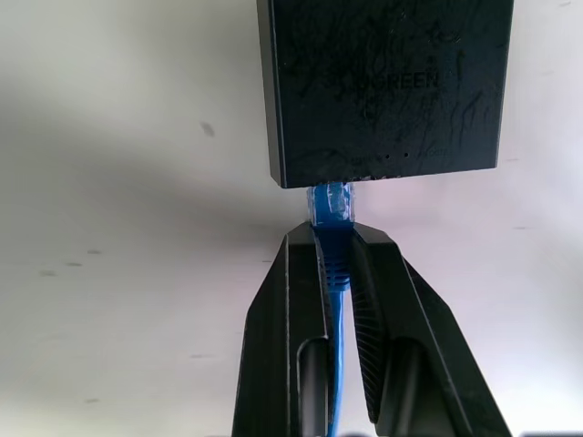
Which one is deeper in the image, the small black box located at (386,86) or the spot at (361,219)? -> the spot at (361,219)
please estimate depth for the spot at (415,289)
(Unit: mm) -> 67 mm
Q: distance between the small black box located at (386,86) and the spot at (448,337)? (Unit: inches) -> 1.8 in
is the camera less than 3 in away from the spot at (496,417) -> yes
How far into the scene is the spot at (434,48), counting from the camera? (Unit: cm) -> 6.8 cm
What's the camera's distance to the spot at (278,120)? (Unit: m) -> 0.068 m
